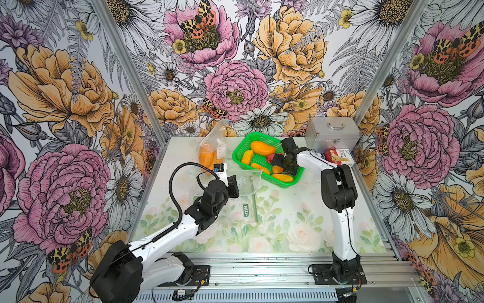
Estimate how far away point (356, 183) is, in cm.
104.3
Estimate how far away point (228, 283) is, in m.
0.74
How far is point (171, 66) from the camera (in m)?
0.91
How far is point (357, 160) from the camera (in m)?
1.17
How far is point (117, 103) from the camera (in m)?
0.84
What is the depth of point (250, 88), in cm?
101.0
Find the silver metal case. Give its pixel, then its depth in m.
(342, 132), 1.077 m
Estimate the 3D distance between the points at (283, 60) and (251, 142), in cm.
46.3
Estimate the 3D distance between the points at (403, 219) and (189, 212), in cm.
88.7
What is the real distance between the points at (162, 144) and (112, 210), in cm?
55.5
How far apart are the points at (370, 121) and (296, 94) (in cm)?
42.9
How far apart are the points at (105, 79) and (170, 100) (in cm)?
32.5
